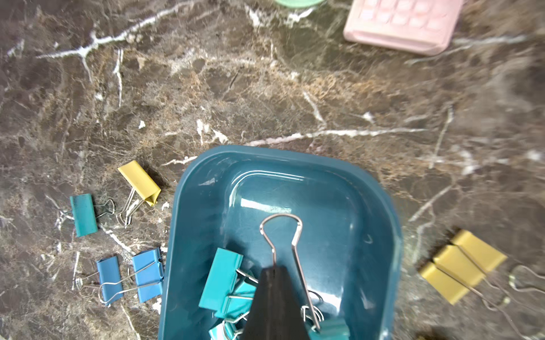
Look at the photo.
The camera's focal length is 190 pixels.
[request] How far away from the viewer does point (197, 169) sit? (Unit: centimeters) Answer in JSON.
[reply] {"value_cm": 15.2}
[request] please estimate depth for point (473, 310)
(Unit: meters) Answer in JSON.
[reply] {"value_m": 0.161}
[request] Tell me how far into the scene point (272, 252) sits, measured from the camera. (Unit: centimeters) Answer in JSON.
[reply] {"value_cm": 19.7}
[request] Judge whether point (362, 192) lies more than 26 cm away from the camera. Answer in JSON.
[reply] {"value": false}
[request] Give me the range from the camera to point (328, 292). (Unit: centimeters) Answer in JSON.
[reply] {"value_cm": 18.5}
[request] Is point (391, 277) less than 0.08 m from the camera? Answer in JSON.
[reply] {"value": false}
